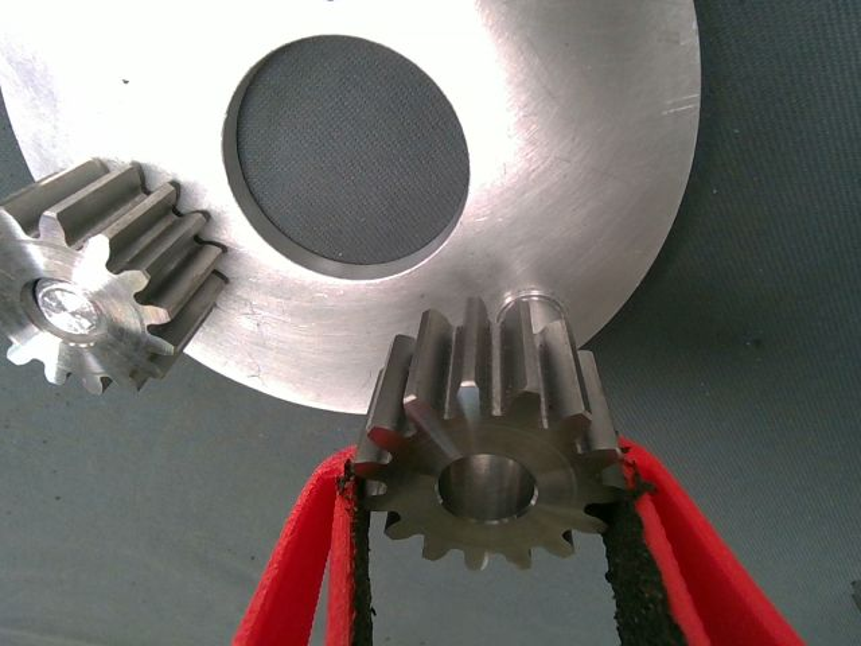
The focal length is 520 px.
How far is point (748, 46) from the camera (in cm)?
9.4
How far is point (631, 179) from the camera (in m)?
0.103
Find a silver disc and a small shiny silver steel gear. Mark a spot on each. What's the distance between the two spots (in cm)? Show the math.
Silver disc: at (572, 94), depth ≈ 9.5 cm
Small shiny silver steel gear: at (112, 281), depth ≈ 8.9 cm
Offset in the image plane ≈ 8.9 cm
Depth offset = 9.5 - 8.9 = 0.6 cm
Straight-line distance = sqrt(offset in the image plane^2 + depth offset^2) = sqrt(8.9^2 + 0.6^2) = 8.9 cm
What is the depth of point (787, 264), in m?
0.119
